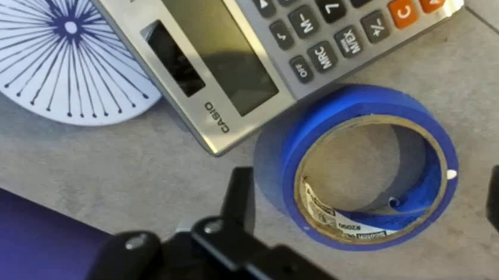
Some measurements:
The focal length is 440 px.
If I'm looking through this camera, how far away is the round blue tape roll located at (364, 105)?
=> roughly 20.7 centimeters
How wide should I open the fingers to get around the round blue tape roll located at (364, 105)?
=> roughly 9.0 centimeters
